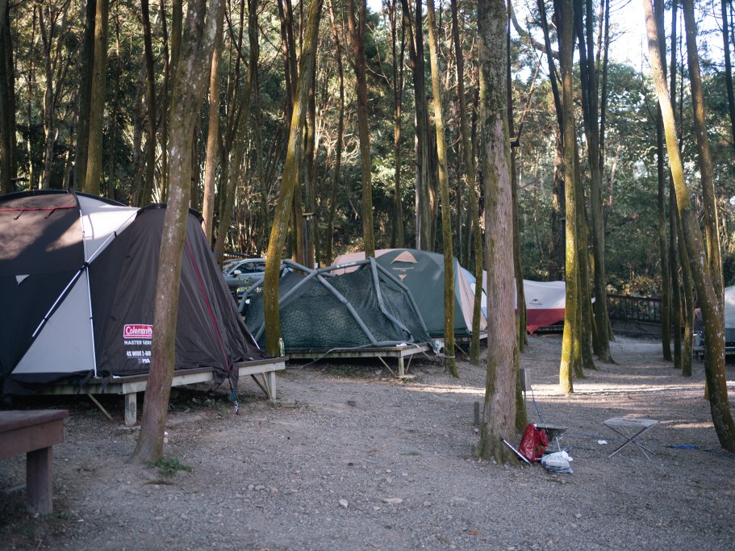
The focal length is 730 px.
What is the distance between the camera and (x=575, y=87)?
32288 mm

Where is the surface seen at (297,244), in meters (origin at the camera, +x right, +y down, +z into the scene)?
(-1.41, -0.62, 14.62)

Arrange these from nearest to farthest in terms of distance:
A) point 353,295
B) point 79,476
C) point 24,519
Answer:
point 24,519 < point 79,476 < point 353,295

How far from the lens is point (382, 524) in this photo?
18.0ft

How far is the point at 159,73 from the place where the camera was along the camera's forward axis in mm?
24928

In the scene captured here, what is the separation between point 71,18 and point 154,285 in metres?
15.7

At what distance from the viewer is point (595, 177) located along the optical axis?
1773 cm

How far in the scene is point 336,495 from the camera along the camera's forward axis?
6100 millimetres

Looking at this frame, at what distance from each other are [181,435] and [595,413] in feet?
21.5

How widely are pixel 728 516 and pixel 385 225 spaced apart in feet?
106

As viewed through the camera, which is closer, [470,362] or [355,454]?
[355,454]

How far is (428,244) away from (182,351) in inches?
514

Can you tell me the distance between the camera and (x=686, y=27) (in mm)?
9912

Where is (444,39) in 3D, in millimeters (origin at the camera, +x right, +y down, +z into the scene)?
(2725, -8314, 25491)

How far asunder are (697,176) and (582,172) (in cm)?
524

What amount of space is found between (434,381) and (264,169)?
1924cm

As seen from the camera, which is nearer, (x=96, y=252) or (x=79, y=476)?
(x=79, y=476)

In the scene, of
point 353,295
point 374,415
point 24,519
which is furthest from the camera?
point 353,295

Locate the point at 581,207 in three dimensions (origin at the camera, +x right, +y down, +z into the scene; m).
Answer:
(4.83, -1.53, 16.33)

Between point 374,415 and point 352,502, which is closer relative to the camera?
point 352,502

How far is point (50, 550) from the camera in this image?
14.6ft

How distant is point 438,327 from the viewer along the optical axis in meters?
17.3

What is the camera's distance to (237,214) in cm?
3240
